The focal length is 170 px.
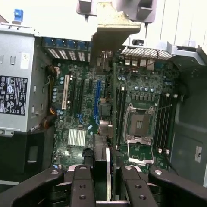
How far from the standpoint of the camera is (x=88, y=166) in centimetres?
11.0

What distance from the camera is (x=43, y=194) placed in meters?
0.090

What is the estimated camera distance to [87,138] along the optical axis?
0.436 m

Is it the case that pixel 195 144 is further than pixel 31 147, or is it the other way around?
pixel 195 144

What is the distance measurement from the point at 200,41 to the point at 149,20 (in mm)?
154

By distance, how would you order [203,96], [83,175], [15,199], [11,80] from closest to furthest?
[15,199] → [83,175] → [11,80] → [203,96]

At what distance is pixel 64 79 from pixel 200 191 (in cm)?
37.1

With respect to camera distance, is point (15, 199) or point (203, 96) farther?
point (203, 96)

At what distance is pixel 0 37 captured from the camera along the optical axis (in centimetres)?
27.3

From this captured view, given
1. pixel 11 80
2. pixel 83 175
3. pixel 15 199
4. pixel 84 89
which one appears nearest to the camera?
pixel 15 199

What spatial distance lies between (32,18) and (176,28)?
0.384m

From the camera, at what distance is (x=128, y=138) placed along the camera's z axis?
44.2 centimetres

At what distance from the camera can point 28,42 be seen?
0.277m

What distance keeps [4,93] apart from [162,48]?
278 millimetres

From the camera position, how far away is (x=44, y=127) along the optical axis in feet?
1.171

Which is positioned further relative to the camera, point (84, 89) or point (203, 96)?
point (84, 89)

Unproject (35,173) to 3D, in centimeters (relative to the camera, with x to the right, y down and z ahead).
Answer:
(-12.7, 13.1, 30.7)

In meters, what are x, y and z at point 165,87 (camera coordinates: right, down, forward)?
(0.161, -0.043, 0.451)

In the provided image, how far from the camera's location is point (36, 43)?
290 mm

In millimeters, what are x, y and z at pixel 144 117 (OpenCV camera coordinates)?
(105, 38, 447)

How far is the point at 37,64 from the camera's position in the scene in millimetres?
306

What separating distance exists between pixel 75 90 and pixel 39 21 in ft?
0.685

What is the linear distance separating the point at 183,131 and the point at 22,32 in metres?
0.401
